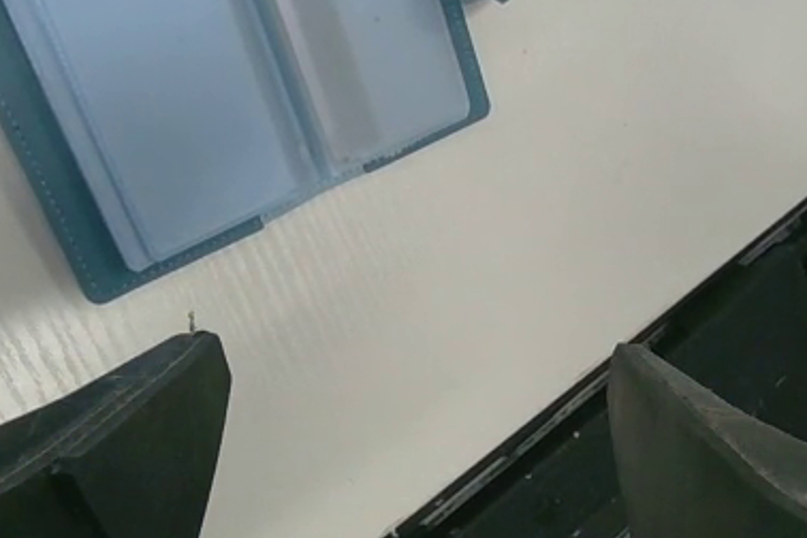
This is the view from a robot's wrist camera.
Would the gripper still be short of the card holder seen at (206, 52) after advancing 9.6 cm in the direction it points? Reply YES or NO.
YES.
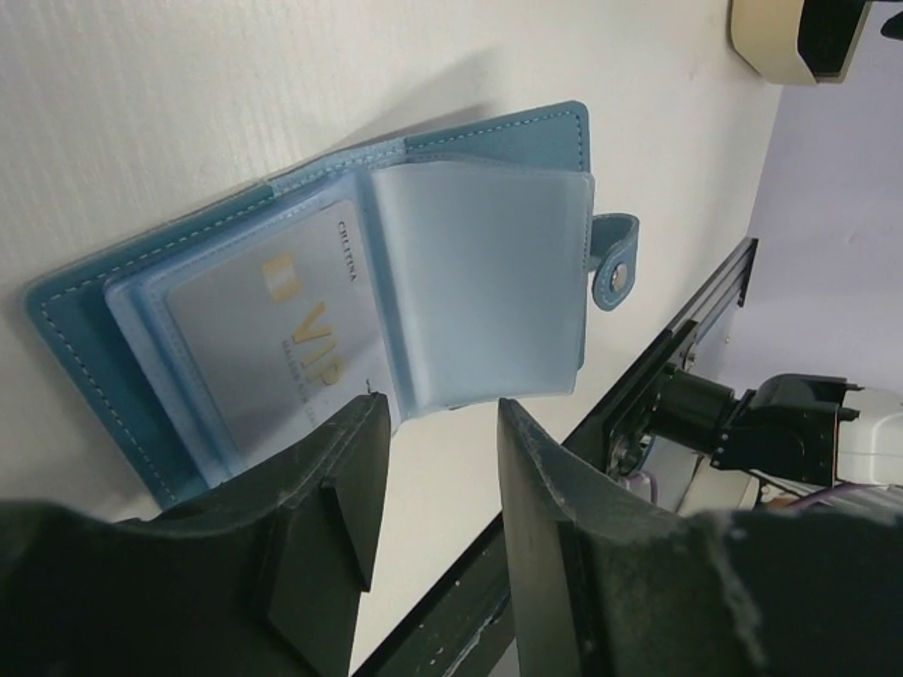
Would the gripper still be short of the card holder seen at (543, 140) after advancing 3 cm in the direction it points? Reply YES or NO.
YES.
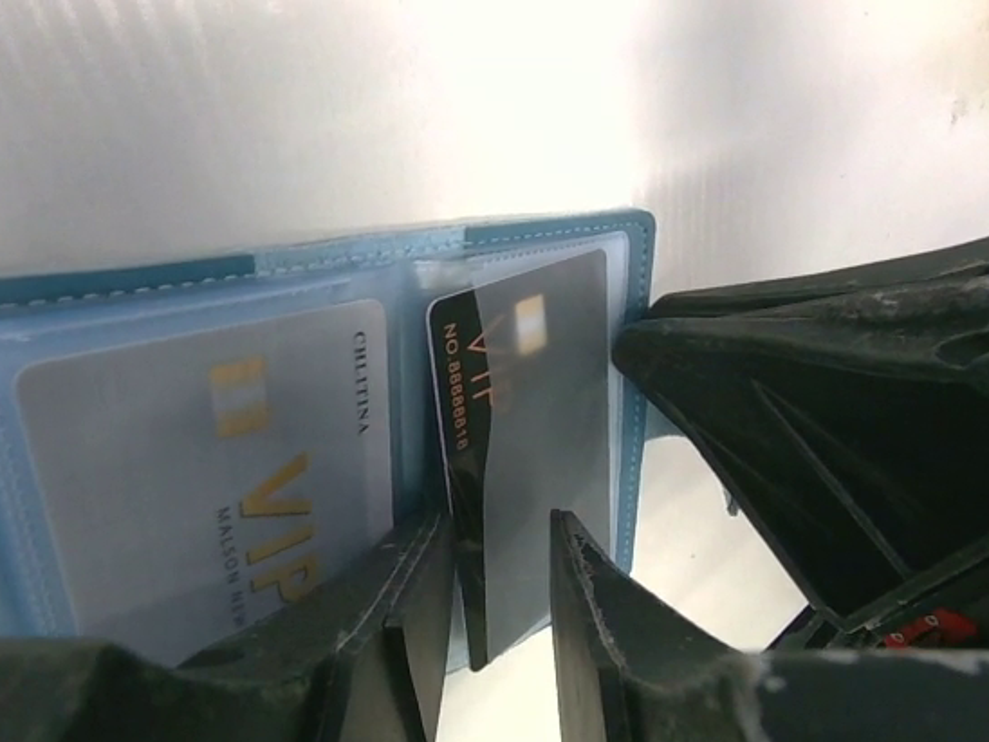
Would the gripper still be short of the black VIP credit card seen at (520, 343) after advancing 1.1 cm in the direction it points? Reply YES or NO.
YES.
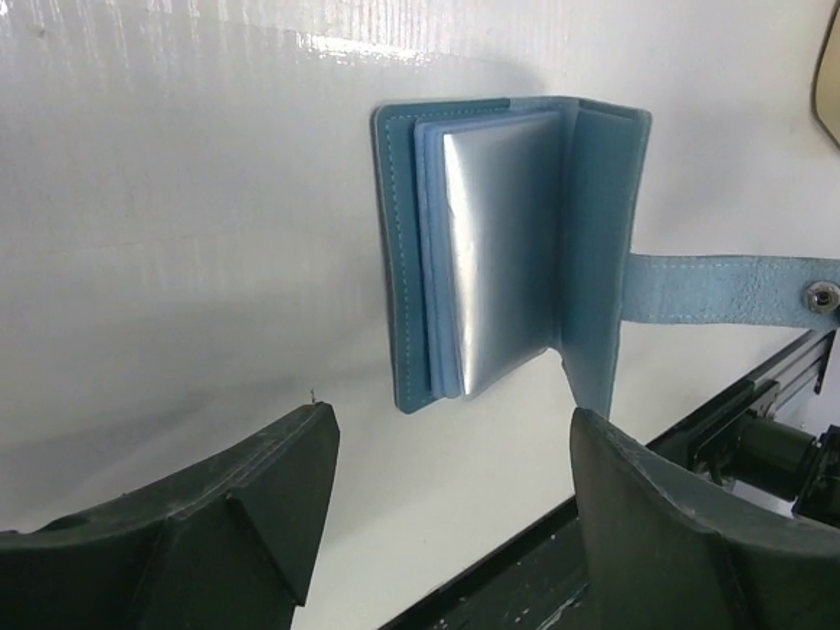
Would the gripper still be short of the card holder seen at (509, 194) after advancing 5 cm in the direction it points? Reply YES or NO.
YES.
